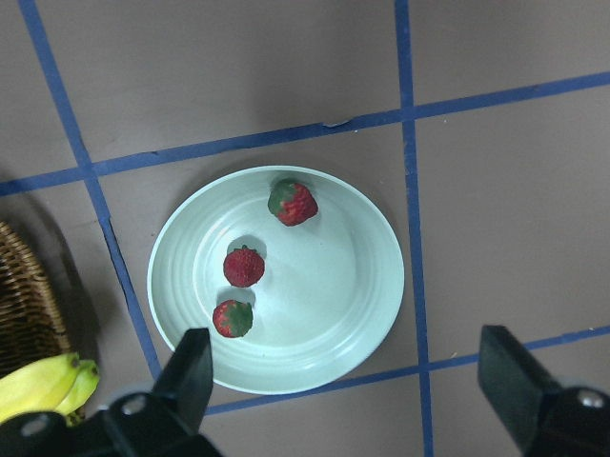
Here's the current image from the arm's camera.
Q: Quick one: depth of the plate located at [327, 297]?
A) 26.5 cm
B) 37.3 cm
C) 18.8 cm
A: B
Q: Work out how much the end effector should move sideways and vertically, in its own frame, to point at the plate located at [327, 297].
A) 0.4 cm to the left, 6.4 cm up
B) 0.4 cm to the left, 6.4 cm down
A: B
